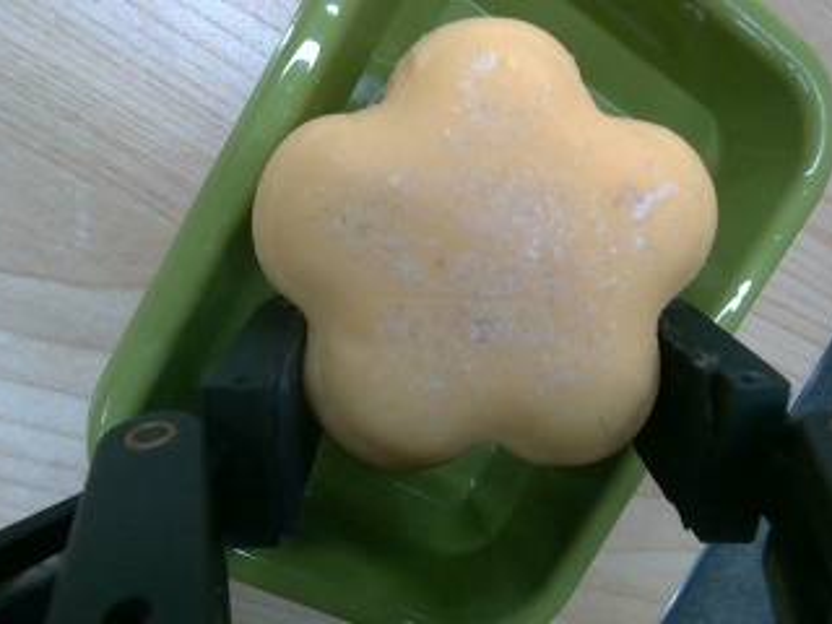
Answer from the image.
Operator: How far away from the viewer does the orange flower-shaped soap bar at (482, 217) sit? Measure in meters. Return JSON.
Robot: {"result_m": 0.070}
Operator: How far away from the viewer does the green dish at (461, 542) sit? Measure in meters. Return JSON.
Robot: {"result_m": 0.128}
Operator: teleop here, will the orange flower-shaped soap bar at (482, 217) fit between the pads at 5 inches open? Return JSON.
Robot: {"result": true}
